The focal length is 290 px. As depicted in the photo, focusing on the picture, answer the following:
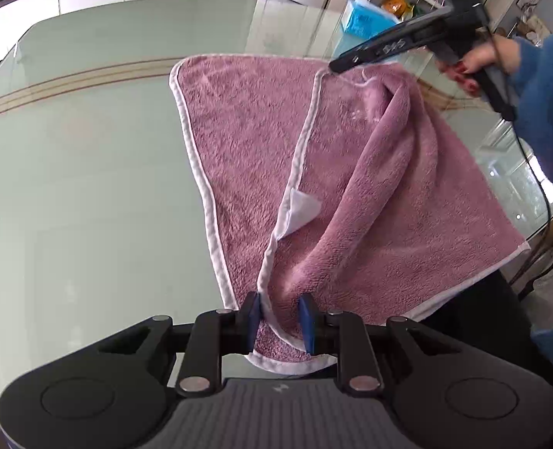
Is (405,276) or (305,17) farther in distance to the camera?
(305,17)

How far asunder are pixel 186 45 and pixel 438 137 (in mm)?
336

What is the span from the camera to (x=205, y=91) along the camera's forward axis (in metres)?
0.255

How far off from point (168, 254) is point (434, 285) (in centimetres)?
19.5

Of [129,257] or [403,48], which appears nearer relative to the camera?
[129,257]

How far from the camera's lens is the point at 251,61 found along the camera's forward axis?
0.306 metres

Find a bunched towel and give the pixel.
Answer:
(355,181)

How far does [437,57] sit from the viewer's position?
222mm

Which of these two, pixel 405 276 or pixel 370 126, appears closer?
pixel 405 276

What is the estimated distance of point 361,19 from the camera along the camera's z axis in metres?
0.452

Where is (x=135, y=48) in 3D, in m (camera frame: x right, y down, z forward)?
(-0.180, -0.225, 0.285)

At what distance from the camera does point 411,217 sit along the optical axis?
8.89 inches

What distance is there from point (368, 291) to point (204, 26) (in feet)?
1.384

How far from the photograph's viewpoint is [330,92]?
0.303 m

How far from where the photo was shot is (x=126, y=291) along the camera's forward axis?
149 mm

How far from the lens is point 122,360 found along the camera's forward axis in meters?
0.061

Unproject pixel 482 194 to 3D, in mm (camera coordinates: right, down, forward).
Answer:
(238, -36, 271)

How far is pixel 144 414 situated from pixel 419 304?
0.197 meters
